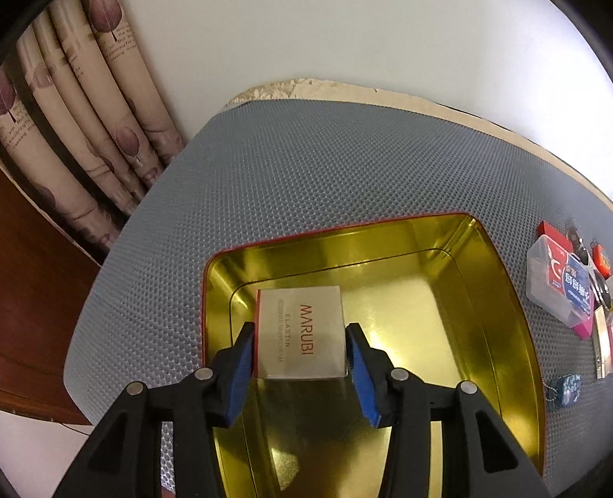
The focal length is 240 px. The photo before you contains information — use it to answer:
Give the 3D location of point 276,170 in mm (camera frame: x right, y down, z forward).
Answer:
(-31, -82, 242)

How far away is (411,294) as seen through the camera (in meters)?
0.155

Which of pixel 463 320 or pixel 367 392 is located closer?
pixel 367 392

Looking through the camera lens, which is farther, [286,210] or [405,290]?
[286,210]

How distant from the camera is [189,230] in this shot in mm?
208

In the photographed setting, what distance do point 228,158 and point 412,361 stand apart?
0.275 m

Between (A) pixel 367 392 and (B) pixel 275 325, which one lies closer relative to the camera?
(A) pixel 367 392

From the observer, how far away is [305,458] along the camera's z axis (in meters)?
0.106

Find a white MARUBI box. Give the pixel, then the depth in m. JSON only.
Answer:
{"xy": [301, 334], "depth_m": 0.106}

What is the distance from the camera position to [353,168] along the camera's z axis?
0.771 feet

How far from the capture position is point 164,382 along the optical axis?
0.133 m

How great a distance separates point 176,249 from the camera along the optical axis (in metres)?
0.197

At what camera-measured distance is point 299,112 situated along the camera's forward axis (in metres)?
0.311

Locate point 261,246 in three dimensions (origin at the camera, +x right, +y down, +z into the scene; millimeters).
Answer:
(-24, -1, 128)

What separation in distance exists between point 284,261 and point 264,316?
0.042 meters

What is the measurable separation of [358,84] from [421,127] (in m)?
0.171

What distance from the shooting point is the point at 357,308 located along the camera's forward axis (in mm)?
153

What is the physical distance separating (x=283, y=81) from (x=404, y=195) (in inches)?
13.37
